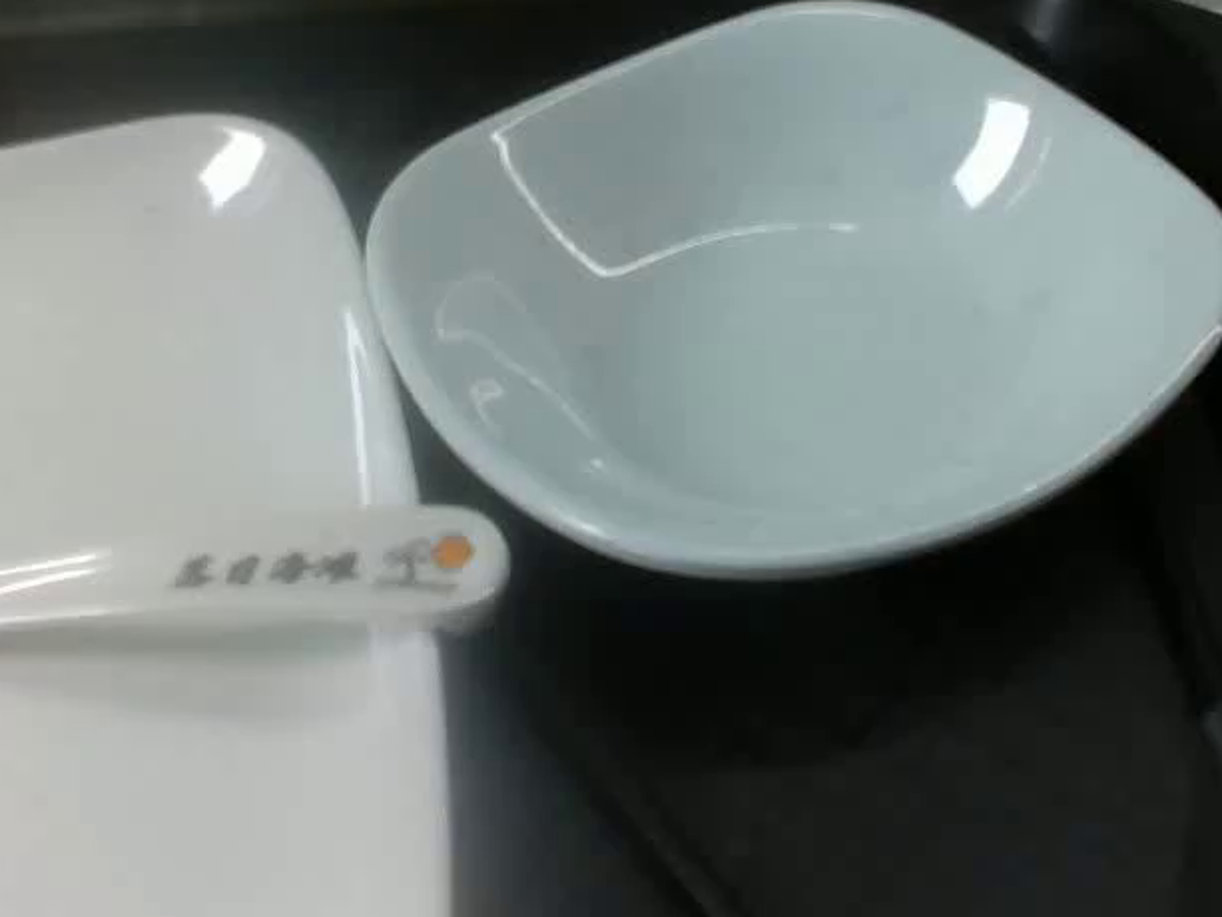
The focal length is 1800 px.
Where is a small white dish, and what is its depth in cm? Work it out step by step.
Position in the image: (798, 286)
Edge pixels: (441, 434), (1157, 156)
Apparent span = √((1157 − 441)² + (434 − 156)²) = 768 px
Physical span ≈ 12.7 cm
Distance from the camera = focal length × physical span ÷ apparent span = 1800 × 12.7 ÷ 768 = 29.8 cm
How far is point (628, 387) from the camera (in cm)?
30.2
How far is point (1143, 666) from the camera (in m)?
0.257
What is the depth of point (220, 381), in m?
0.305
